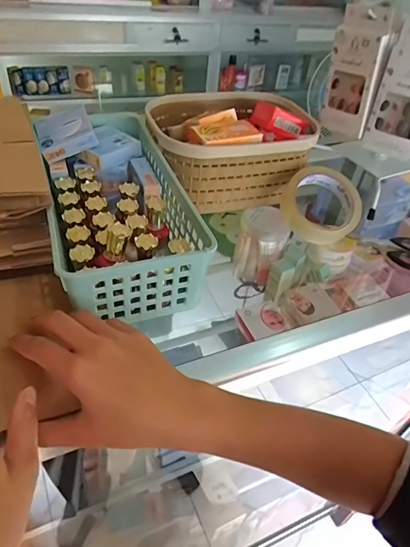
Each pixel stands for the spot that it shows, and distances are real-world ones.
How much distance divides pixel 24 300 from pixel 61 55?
1596 millimetres

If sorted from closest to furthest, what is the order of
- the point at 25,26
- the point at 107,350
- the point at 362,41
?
the point at 107,350, the point at 362,41, the point at 25,26

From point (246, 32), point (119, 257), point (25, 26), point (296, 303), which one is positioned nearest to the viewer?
point (119, 257)

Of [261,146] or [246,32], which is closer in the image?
[261,146]

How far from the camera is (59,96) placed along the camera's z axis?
167.3 cm

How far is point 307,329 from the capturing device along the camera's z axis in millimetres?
415

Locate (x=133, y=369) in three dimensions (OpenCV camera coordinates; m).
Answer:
(-0.050, 0.067, 0.285)

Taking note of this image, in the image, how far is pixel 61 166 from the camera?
0.467 m

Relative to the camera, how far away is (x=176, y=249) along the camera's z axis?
1.271 ft

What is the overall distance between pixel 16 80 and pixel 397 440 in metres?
1.773

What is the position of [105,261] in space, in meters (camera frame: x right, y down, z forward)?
(-0.092, -0.011, 0.374)

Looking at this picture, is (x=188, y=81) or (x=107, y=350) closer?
(x=107, y=350)

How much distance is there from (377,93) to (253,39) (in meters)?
1.499

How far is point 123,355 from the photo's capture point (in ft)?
0.949

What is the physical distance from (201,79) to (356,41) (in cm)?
149.8

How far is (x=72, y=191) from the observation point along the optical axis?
1.445ft

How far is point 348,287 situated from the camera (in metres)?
0.702

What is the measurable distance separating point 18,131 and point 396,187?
2.199 feet

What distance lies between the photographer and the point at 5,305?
353mm

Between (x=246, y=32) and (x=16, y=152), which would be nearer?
(x=16, y=152)

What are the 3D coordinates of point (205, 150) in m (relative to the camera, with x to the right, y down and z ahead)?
(0.000, -0.141, 0.464)

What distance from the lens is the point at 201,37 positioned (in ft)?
5.554

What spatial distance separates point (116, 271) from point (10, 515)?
18.0 centimetres
